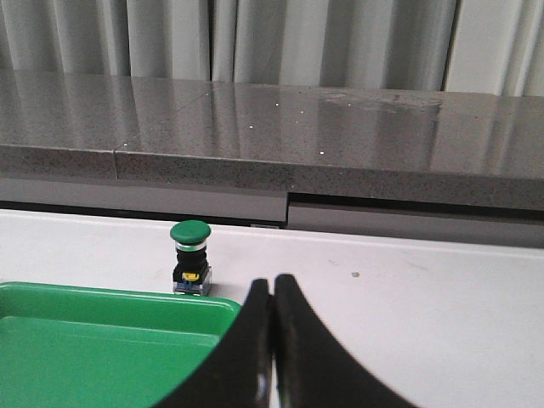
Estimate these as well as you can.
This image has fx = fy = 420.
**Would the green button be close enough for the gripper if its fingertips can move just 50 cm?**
yes

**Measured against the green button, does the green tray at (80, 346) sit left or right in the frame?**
left

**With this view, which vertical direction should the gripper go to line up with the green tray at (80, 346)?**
down

